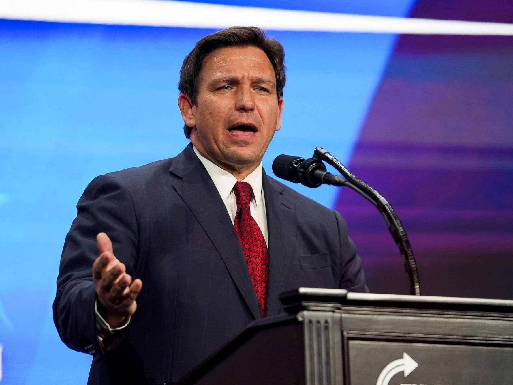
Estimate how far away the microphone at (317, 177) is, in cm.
747.6
